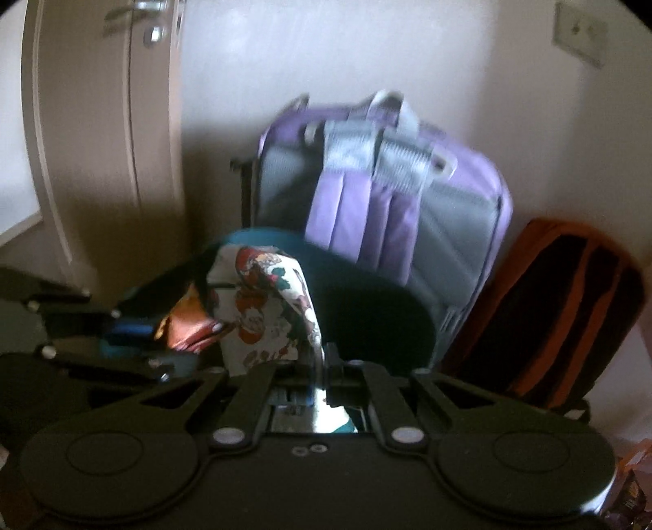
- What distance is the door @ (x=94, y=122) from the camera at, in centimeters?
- 52.2 centimeters.
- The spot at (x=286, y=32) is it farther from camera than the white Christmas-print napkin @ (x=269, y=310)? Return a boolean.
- True
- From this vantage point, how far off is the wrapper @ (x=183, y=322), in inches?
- 6.9 inches.
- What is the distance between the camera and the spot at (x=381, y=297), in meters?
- 0.283 meters.
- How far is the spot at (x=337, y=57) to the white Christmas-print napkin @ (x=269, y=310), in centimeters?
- 45.5 centimeters.
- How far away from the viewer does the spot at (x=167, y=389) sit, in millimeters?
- 74 millimeters.
